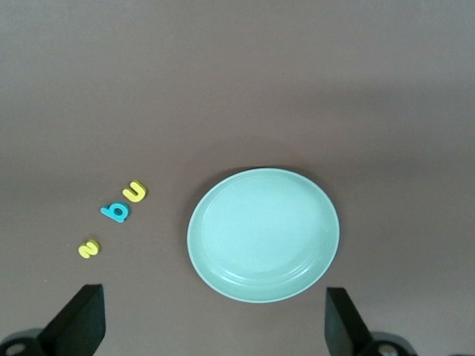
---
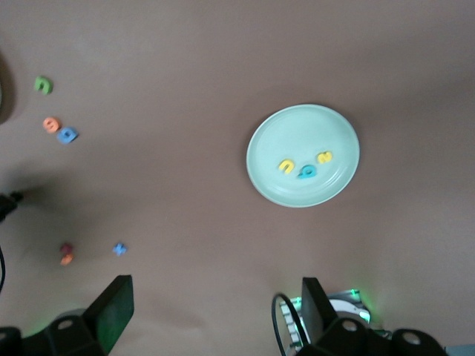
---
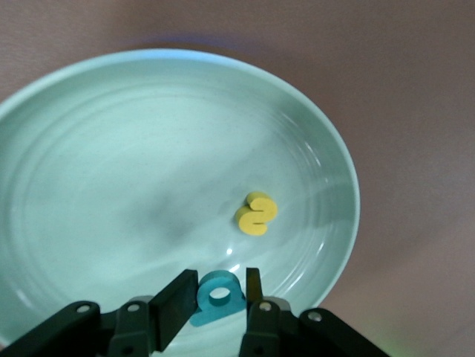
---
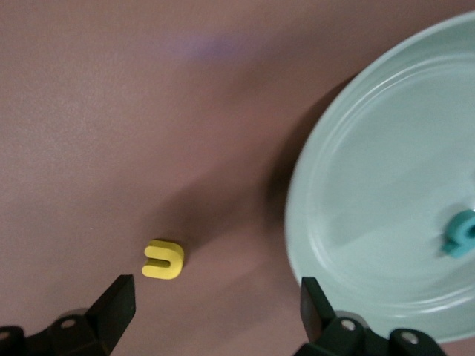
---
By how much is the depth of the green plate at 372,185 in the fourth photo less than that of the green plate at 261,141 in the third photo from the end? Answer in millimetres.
347 mm
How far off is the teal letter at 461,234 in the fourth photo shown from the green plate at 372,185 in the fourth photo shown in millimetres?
approx. 72 mm
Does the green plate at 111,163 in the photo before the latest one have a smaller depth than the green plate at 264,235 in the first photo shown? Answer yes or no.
yes
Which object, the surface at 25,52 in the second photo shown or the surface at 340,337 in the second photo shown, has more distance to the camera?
the surface at 25,52 in the second photo shown
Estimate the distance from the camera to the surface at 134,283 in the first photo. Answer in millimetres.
approx. 546 mm
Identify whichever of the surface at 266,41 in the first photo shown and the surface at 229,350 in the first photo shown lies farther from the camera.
the surface at 229,350 in the first photo shown
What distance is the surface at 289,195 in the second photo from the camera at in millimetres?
approx. 565 mm
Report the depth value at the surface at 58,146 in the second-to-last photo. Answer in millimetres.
approx. 129 mm
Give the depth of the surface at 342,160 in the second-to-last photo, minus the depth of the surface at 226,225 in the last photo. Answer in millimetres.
-34 mm
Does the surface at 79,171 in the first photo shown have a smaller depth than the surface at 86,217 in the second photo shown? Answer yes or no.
yes
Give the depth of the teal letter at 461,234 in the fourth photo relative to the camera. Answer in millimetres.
approx. 185 mm
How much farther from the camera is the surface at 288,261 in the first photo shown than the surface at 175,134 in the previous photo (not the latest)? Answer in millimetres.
397 mm
